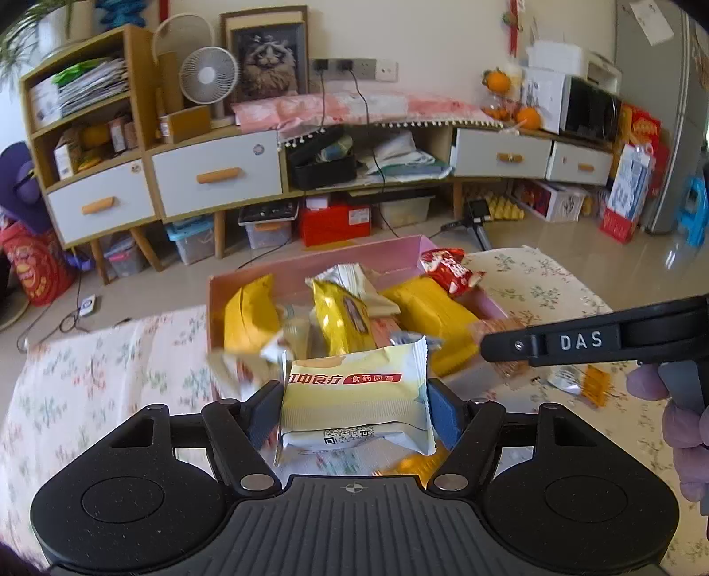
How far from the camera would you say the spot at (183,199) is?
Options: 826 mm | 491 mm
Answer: 826 mm
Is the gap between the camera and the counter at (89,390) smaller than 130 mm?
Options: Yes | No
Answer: No
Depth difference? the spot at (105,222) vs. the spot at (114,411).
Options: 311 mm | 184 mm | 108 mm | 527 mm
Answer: 527 mm
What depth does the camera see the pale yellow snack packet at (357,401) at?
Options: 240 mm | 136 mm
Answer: 136 mm
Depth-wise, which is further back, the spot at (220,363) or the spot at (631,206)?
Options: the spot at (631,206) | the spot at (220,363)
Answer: the spot at (631,206)
